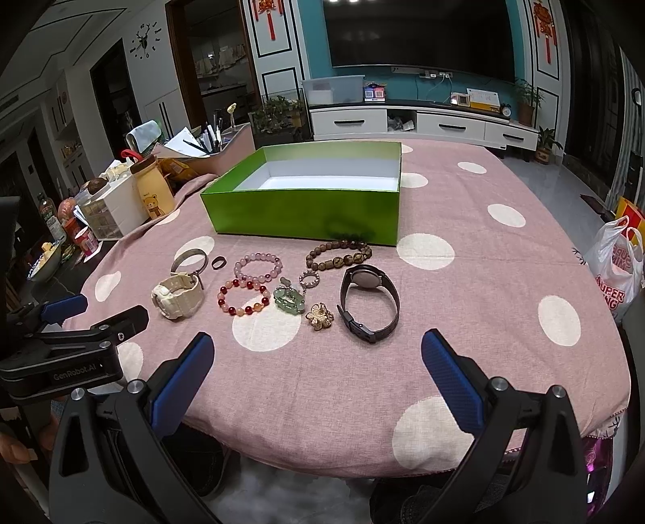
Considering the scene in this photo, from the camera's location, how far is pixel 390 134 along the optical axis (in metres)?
1.71

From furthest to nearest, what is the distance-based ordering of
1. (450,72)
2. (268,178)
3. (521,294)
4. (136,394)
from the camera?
(450,72) > (268,178) > (521,294) > (136,394)

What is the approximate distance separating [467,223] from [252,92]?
409.8 centimetres

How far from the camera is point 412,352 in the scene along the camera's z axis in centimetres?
19.1

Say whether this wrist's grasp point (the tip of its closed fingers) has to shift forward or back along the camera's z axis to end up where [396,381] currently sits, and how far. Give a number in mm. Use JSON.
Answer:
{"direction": "forward", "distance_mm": 44}

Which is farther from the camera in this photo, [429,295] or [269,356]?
[429,295]

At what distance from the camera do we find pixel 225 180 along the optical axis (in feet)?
1.22

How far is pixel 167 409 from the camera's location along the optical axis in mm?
61

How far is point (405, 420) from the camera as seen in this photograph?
0.487 ft

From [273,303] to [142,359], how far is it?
0.554 ft

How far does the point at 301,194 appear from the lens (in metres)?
0.28

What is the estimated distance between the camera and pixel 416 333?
20.4 cm

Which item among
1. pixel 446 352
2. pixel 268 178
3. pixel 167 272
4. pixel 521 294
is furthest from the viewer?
pixel 268 178

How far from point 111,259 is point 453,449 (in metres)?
0.56

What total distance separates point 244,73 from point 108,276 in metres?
4.16

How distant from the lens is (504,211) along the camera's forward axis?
318 millimetres

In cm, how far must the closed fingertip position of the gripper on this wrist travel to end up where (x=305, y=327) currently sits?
10.2

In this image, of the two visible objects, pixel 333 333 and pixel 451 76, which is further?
pixel 451 76

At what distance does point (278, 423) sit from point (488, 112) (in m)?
2.37

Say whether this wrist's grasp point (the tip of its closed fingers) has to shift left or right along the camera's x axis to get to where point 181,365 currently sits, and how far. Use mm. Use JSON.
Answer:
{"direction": "left", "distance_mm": 54}

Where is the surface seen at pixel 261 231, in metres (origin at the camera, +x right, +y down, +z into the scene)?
(-0.081, -0.042, 0.339)

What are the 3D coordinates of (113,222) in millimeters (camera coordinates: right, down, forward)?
(-450, -87, 399)

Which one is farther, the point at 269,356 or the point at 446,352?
the point at 269,356

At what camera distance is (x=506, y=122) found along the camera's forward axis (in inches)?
53.09

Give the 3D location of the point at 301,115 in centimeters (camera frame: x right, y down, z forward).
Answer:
(-15.1, -124.7, 185.9)

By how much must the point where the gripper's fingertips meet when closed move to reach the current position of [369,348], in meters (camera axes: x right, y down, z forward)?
(0.042, 0.038, 0.071)

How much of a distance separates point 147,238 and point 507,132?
2.38 metres
